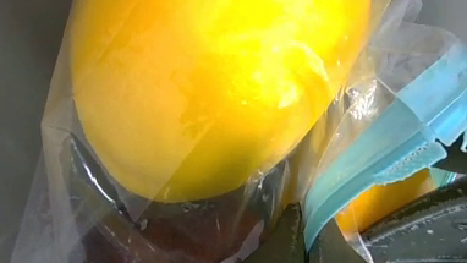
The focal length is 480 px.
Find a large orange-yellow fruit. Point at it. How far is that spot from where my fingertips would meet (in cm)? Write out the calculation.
Where the fingertips would meet: pixel (307, 215), depth: about 14.9 cm
Large orange-yellow fruit: pixel (220, 15), depth: about 9.9 cm
Forward = object depth - fingertip depth = 9.9 - 14.9 = -5.0 cm
Right of the fingertips: about -1.8 cm
Down from the fingertips: about -4.8 cm
Distance = sqrt(forward^2 + right^2 + down^2) = sqrt((-5.0)^2 + (-1.8)^2 + (-4.8)^2) = 7.2 cm
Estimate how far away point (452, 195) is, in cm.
13.3
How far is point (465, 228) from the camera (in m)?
0.137
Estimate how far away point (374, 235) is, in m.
0.150
